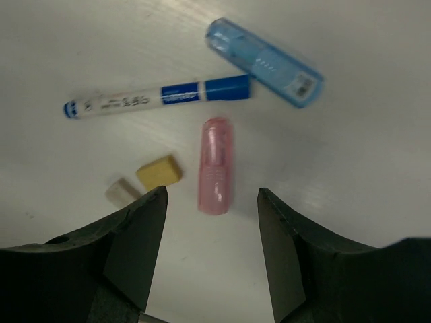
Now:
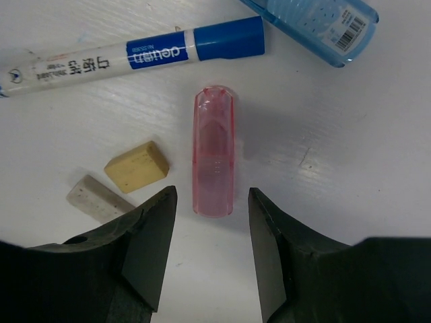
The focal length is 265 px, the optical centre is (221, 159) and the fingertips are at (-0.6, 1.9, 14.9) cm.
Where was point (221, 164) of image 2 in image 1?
[220, 172]
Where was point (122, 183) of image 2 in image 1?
[147, 184]
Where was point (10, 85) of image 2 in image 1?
[83, 111]
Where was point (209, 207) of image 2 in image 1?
[210, 206]
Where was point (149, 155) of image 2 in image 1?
[168, 164]
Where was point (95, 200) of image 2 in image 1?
[125, 197]
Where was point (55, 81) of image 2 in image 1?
[112, 110]
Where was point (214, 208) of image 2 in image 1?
[214, 207]
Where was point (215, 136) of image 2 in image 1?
[216, 152]
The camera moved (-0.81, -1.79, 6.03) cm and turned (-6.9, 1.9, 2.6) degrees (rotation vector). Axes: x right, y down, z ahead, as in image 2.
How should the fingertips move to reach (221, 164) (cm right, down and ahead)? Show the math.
Same point in image 1: (220, 172)
Lens distortion: small
Without the rotation = (220, 172) rotated by (6.9, -1.9, -2.6) degrees = (211, 140)
Shift in y = 140 - 164 = -24 px
Pixels from centre = 140 - 159 = -19 px
Depth = (focal length * move down - pixels from centre * move ahead) / shift = (265 * (-1.79) - (-19) * 6.03) / (-24) = (-474.35 - (-114.57)) / (-24) = -359.78 / (-24) = 15.0 cm
Right of the camera = (x - centre x) * depth / focal length = (221 - 221) * 15.0 / 265 = 0.0 cm
Down from the camera = (y - centre y) * depth / focal length = (164 - 159) * 15.0 / 265 = 0.3 cm
Offset = (right, down, depth) - fingertips = (0.0, 0.3, 15.0) - (-0.6, 1.9, 14.9) = (0.6, -1.6, 0.1) cm
Between the fingers? maybe
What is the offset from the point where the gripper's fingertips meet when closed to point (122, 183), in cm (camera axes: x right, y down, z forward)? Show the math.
Same point in image 1: (147, 184)
Lens distortion: small
Without the rotation = (147, 184) rotated by (6.9, -1.9, -2.6) degrees = (138, 156)
Shift in y = 156 - 183 = -27 px
Pixels from centre = 156 - 159 = -3 px
Depth = (focal length * move down - pixels from centre * move ahead) / shift = (265 * (-1.79) - (-3) * 6.03) / (-27) = (-474.35 - (-18.09)) / (-27) = -456.26 / (-27) = 16.9 cm
Right of the camera = (x - centre x) * depth / focal length = (122 - 221) * 16.9 / 265 = -6.3 cm
Down from the camera = (y - centre y) * depth / focal length = (183 - 159) * 16.9 / 265 = 1.5 cm
Offset = (right, down, depth) - fingertips = (-6.3, 1.5, 16.9) - (-0.6, 1.9, 14.9) = (-5.7, -0.4, 2.0) cm
Between the fingers? no
